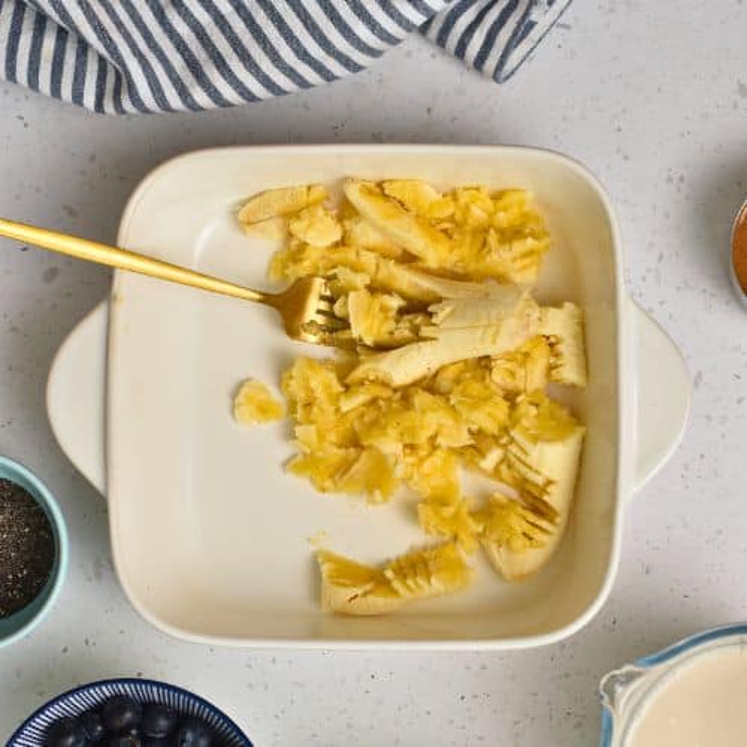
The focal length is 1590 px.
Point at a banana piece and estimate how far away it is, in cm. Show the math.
Pixel: (453, 344)
Endpoints: (348, 383), (538, 314)
Size in the image = √((538 − 348)² + (383 − 314)²) = 202 px
Physical size ≈ 8.5 cm
Depth = focal length × physical size ÷ size in the image = 1590 × 8.5 ÷ 202 = 66.9 cm
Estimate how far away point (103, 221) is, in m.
0.713
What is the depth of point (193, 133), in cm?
71.1
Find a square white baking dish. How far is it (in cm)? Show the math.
Pixel: (232, 472)
Endpoints: (53, 423), (684, 401)
Size in the image = √((684 − 53)² + (423 − 401)²) = 631 px
Physical size ≈ 27.6 cm
Depth = focal length × physical size ÷ size in the image = 1590 × 27.6 ÷ 631 = 69.5 cm
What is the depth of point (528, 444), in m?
0.675
